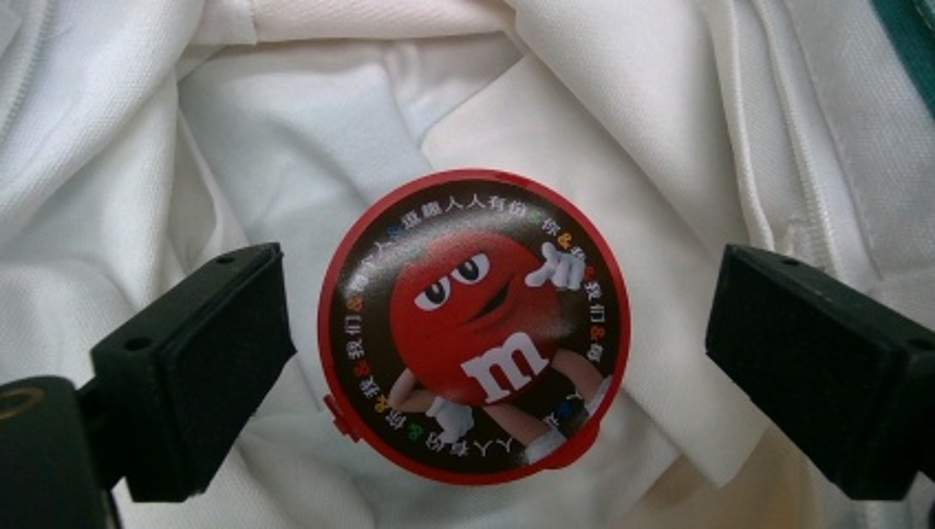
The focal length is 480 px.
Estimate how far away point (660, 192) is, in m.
0.16
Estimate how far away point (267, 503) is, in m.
0.11
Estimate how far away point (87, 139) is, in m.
0.12
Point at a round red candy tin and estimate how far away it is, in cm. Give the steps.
Position in the image: (475, 309)
Opposite edges: (474, 170), (474, 483)
Size in pixels = 483 - 170 = 313 px
Physical size ≈ 6.3 cm
Depth = focal length · physical size / size in pixels = 480 · 6.3 / 313 = 9.7 cm
